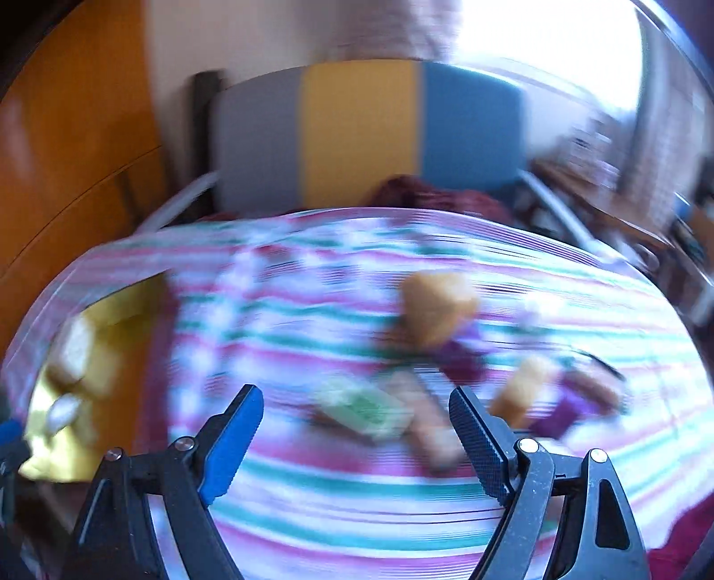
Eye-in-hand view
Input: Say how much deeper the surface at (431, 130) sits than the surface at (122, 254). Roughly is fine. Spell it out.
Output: Twenty-four centimetres.
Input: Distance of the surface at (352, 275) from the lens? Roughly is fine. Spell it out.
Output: Thirty-five centimetres.
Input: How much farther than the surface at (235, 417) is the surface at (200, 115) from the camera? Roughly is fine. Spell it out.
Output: Sixty-nine centimetres.
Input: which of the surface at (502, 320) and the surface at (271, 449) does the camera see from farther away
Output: The surface at (502, 320).
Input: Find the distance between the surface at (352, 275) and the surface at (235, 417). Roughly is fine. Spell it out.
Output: Twenty-nine centimetres.
